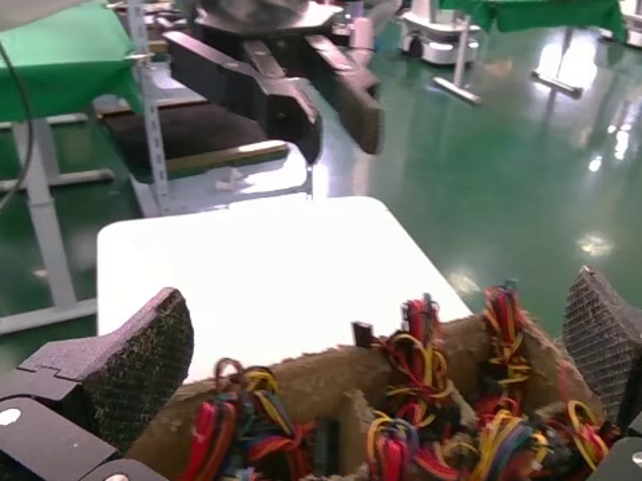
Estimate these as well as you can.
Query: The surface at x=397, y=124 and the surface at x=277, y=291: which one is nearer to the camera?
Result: The surface at x=277, y=291.
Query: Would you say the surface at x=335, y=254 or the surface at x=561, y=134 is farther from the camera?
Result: The surface at x=561, y=134.
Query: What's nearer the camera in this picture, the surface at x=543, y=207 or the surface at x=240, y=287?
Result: The surface at x=240, y=287.
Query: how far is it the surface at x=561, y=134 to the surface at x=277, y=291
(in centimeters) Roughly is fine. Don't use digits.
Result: Two hundred seventy-nine centimetres.
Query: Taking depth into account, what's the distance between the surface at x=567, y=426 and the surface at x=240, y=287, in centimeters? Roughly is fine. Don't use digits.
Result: Sixty-two centimetres.
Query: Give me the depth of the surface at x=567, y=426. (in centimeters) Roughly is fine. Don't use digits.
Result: Forty-three centimetres.
